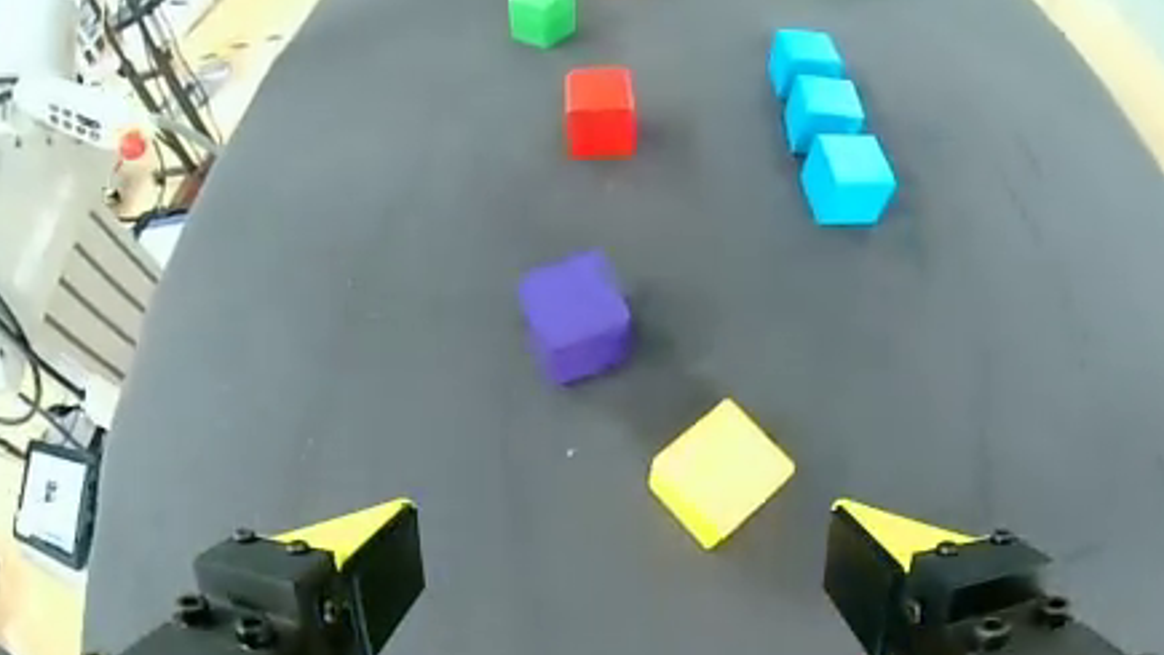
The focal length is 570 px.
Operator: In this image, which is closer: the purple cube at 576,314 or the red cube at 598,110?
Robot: The purple cube
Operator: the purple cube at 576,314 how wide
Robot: Around 3 cm
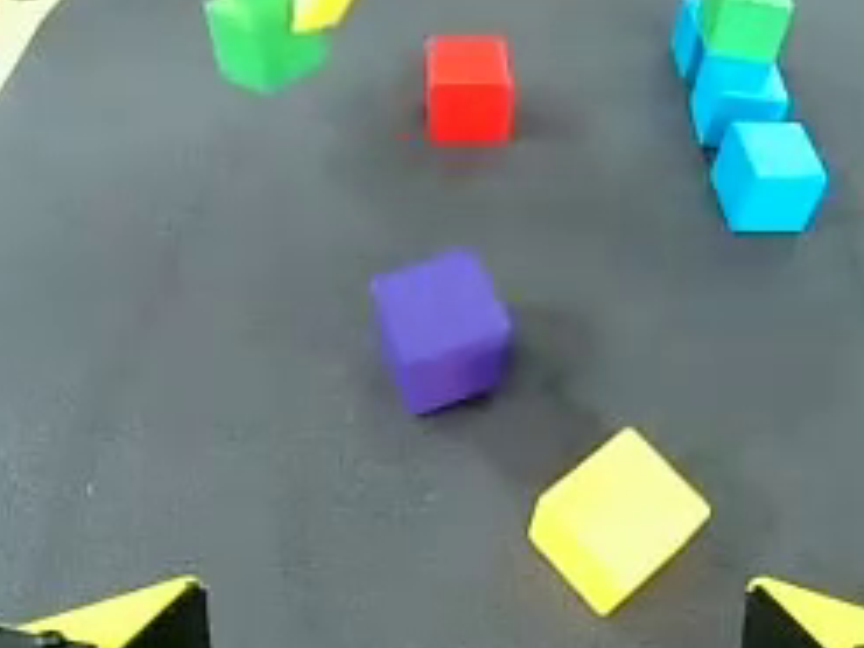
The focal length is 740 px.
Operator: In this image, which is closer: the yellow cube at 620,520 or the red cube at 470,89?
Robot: The yellow cube
